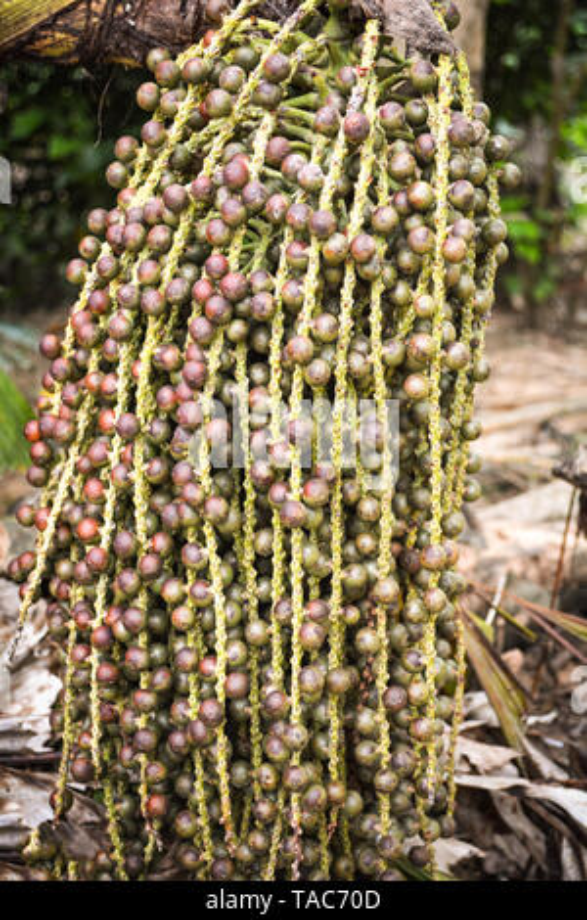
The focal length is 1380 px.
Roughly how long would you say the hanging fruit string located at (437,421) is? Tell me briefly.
Best guess, 52.0 cm.

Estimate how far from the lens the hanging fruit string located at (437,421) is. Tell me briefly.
It's about 89.4 cm away.

